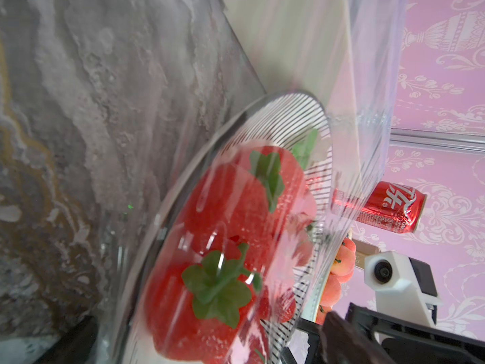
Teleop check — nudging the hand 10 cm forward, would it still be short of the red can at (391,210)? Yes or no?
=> yes
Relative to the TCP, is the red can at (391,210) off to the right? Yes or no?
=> yes
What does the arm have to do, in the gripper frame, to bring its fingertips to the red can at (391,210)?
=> right 25.2 cm; down 7.4 cm; forward 21.3 cm
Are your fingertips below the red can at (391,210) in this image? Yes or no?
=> yes
